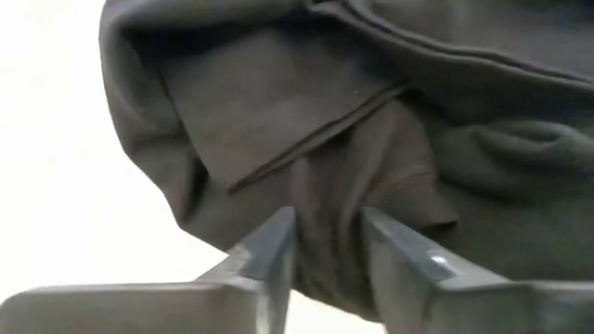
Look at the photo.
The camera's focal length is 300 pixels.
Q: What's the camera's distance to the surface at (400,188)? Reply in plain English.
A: Maybe 3.9 in.
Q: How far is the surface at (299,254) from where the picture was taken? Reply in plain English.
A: 4.0 in from the camera.
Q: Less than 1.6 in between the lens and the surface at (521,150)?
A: no
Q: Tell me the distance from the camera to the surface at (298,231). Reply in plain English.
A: About 4.0 in from the camera.
